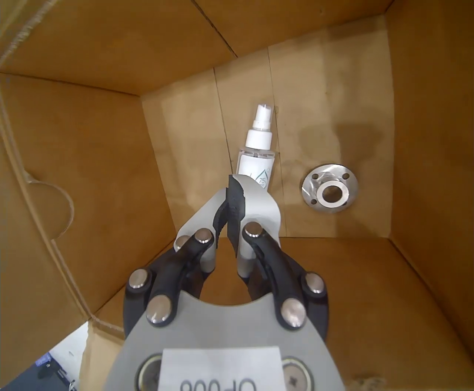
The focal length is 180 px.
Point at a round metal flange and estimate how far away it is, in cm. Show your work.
Pixel: (330, 187)
Edges: (301, 188), (357, 188)
Apparent size = 357 − 301 = 56 px
Real size ≈ 5.8 cm
Distance = focal length × real size / apparent size = 180 × 5.8 / 56 = 18.6 cm
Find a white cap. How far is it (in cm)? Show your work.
Pixel: (259, 137)
Edges: (257, 148), (263, 104)
Apparent size = √((263 − 257)² + (148 − 104)²) = 44 px
Real size ≈ 4.5 cm
Distance = focal length × real size / apparent size = 180 × 4.5 / 44 = 18.4 cm
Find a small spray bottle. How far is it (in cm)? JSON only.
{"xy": [256, 158], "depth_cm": 17.8}
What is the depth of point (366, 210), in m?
0.186
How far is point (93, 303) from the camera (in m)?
0.173
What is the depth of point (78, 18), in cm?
9.9
